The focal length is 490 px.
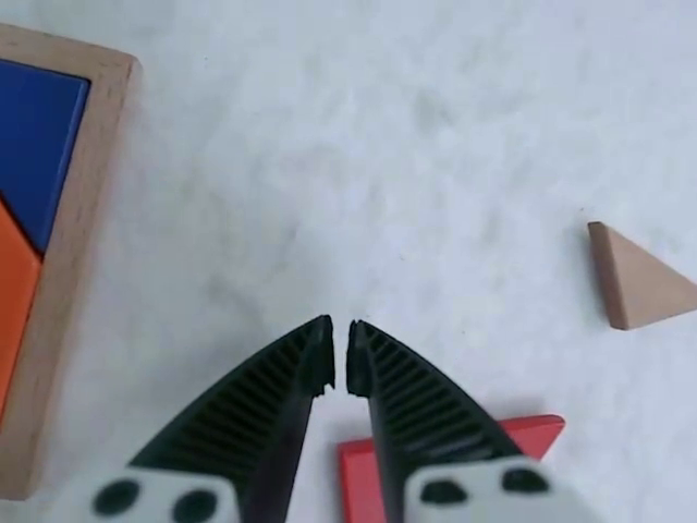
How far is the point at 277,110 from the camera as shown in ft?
0.464

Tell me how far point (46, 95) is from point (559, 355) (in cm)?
16.0

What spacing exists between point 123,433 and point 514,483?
104 mm

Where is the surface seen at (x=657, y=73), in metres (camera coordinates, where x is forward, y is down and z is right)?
(0.159, -0.061, 0.096)

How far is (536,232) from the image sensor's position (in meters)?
0.151

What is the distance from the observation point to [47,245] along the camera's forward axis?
124 mm

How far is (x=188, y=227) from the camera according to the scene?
0.137 metres

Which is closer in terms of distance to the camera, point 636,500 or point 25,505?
point 25,505

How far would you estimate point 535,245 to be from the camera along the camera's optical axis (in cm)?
15.1

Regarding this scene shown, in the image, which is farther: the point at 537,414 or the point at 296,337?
the point at 537,414

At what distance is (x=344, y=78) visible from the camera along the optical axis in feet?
0.475

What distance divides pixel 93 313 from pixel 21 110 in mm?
54

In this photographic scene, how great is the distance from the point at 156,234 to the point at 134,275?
12mm

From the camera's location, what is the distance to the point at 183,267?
0.445 ft

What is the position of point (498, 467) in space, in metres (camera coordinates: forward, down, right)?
(0.077, 0.032, 0.022)

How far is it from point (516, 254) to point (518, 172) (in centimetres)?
2.5

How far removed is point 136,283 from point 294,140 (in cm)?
5.9

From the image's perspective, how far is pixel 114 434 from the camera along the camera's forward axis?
0.131 m

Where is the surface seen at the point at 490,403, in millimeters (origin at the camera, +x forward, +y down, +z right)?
(147, 42, 39)

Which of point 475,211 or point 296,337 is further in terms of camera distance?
point 475,211

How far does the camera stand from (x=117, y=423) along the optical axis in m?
0.131
